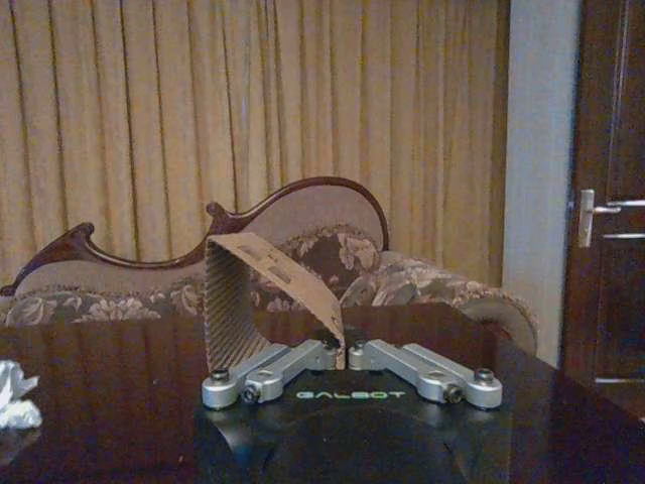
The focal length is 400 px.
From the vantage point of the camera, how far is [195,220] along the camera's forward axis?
2.283 meters

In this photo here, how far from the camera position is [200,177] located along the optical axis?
2.249 meters

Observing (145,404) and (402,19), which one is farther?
(402,19)

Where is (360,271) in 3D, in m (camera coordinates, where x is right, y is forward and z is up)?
(0.169, 1.577, -0.109)

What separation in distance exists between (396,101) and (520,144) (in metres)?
0.769

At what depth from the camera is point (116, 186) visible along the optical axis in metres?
2.180

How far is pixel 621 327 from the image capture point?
166.1cm

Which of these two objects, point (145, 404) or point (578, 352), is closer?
point (145, 404)

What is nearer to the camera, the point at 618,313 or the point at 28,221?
the point at 618,313

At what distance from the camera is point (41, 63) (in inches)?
80.64

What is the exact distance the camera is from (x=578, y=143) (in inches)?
62.76

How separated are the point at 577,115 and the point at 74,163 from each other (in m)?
2.457

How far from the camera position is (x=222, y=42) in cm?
217.2

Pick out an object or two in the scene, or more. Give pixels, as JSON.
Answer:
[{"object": "bent tan ridged scrap", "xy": [242, 292]}]

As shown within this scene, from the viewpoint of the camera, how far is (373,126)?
2.384 meters

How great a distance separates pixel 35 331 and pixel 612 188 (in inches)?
76.50

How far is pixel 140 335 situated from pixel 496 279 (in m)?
2.478

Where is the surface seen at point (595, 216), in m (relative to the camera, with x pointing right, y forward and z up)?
(1.138, 1.605, 0.116)
